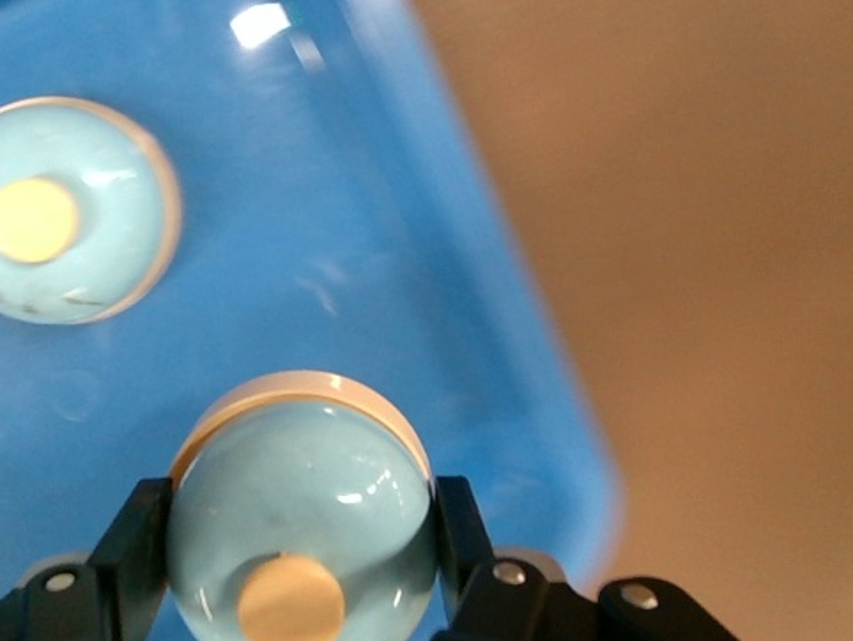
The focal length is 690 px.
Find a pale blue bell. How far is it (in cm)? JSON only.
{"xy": [307, 450], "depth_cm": 13.3}
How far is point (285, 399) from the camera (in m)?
0.15
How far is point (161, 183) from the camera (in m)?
0.19
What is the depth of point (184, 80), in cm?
20.7
